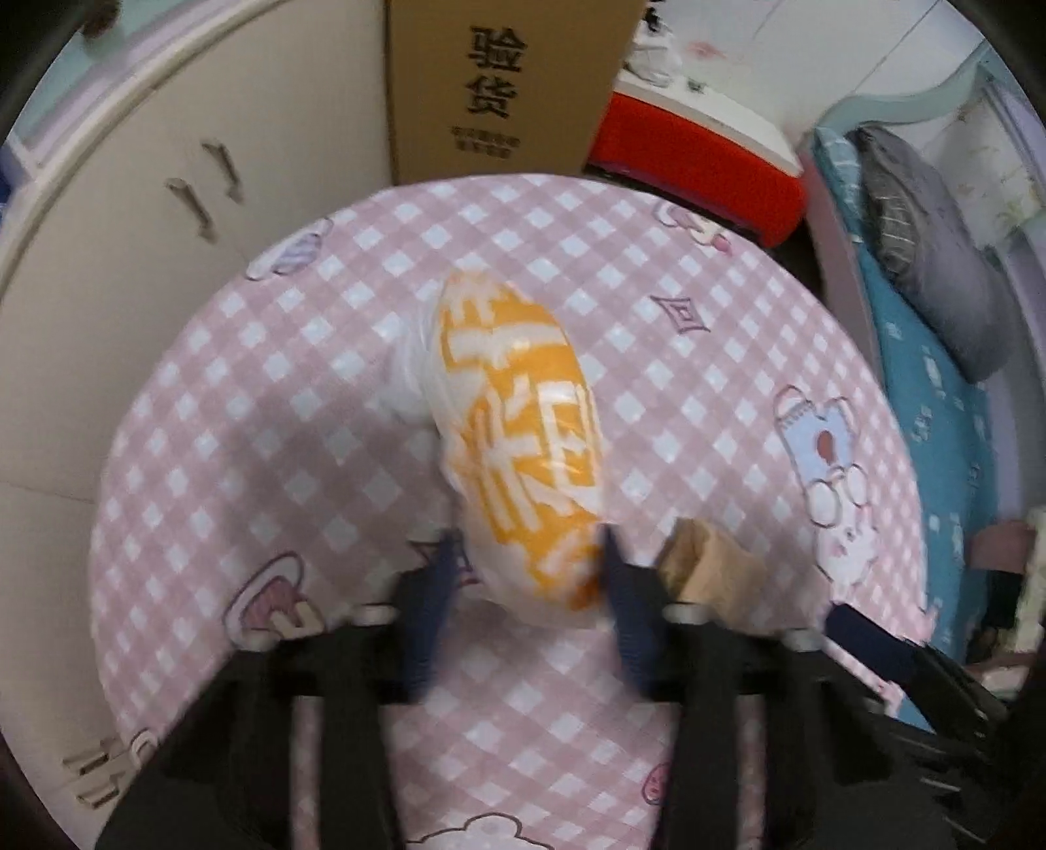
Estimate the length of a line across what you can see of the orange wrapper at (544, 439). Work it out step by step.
Actual size: about 4.9 cm
Opposite edges: (446, 479), (598, 418)
Size in pixels = sqrt((598 - 446)^2 + (479 - 418)^2) = 164 px
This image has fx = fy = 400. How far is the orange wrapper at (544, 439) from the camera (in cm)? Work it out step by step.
Distance from the camera = focal length * actual size / size in pixels = 400 * 4.9 / 164 = 12.0 cm
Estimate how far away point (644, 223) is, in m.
0.193
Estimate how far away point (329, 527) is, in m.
0.135
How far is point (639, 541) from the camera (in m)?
0.154
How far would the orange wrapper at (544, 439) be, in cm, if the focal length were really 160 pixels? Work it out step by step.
Distance from the camera = focal length * actual size / size in pixels = 160 * 4.9 / 164 = 4.8 cm
